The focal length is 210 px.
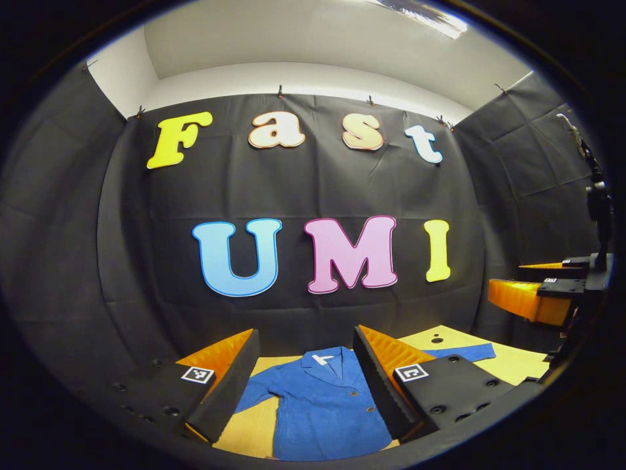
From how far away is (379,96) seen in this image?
960 millimetres

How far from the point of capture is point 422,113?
1001 millimetres

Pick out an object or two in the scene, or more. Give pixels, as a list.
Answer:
- blue button-front jacket [324,405]
- dark stand [598,209]
- wooden table [515,365]

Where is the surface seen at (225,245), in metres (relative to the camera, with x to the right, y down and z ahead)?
(-0.359, 0.050, 0.806)

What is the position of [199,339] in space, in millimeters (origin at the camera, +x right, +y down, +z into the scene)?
(-533, 565, 770)

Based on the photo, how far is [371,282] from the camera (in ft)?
2.840

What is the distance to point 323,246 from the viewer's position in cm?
85.0

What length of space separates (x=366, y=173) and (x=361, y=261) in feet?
1.478

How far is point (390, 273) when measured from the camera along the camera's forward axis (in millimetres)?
877

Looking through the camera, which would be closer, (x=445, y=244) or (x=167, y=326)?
(x=167, y=326)

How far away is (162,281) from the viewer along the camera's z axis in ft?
2.507

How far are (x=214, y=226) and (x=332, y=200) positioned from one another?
51.8 centimetres

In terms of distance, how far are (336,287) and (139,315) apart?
0.952 metres

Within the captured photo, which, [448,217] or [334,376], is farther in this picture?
[448,217]

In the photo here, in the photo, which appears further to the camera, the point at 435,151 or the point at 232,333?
the point at 435,151

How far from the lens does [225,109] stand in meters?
0.836

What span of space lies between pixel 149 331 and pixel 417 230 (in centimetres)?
142.2

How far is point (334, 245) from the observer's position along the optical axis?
85.6 cm
